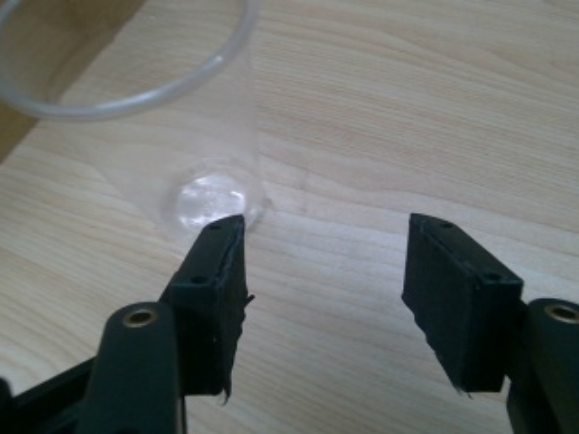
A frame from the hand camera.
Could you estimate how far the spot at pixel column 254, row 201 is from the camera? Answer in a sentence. The spot at pixel column 254, row 201 is at a depth of 18.1 centimetres.
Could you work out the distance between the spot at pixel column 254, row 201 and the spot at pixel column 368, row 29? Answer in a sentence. The vector from the spot at pixel column 254, row 201 to the spot at pixel column 368, row 29 has a length of 13.5 centimetres.
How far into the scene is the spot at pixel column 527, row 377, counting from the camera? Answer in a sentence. The spot at pixel column 527, row 377 is at a depth of 6.5 centimetres.
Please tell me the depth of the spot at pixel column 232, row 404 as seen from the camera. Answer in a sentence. As far as I can tell, the spot at pixel column 232, row 404 is 14.0 centimetres from the camera.
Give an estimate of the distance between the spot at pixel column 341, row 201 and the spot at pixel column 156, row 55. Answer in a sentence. The 3D distance between the spot at pixel column 341, row 201 and the spot at pixel column 156, row 55 comes to 15.2 centimetres.
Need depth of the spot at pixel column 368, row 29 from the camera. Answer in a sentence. The spot at pixel column 368, row 29 is at a depth of 23.6 centimetres.
